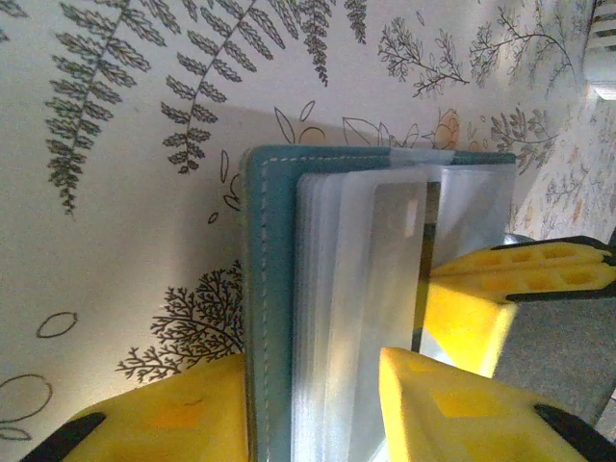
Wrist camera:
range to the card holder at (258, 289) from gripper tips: 29 mm
